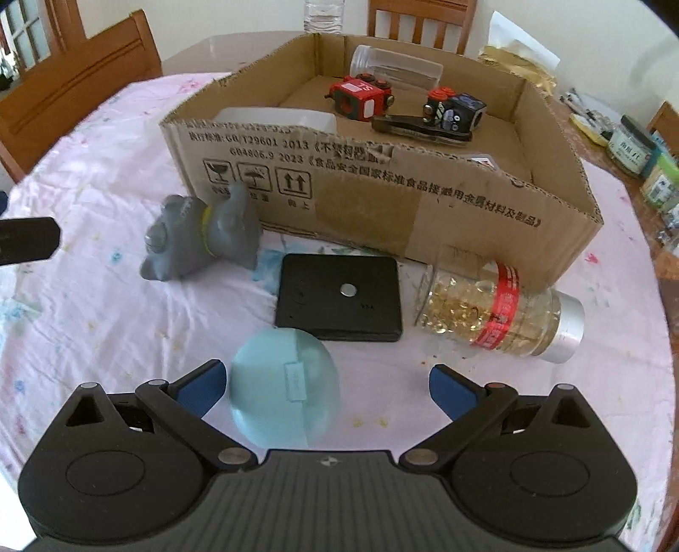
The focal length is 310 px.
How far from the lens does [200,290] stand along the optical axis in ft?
0.587

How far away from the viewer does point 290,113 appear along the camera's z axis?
0.594 feet

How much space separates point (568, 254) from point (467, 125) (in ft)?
0.557

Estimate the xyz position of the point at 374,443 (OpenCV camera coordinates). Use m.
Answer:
(0.022, 0.073, 0.138)

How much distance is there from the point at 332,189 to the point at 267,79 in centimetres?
16.4

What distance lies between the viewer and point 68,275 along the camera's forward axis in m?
0.183

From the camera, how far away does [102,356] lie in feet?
0.510

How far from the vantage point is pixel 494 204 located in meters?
0.129

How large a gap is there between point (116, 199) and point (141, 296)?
11.4 cm

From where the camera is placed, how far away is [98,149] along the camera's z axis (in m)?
0.266

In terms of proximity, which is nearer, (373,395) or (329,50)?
(373,395)

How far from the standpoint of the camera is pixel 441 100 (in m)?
0.237

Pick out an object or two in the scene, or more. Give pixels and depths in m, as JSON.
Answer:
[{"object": "dark blue toy car", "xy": [456, 111], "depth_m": 0.232}, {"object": "red toy car", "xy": [361, 96], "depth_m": 0.225}, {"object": "cardboard box", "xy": [382, 200], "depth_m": 0.152}, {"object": "grey spiky toy", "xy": [204, 234], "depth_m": 0.163}]

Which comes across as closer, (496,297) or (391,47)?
(496,297)

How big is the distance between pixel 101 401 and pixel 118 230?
0.188 meters

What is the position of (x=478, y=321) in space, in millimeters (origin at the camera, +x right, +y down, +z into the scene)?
(69, 14, 134)

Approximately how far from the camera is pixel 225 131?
14.2 cm

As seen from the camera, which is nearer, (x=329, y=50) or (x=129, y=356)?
(x=129, y=356)
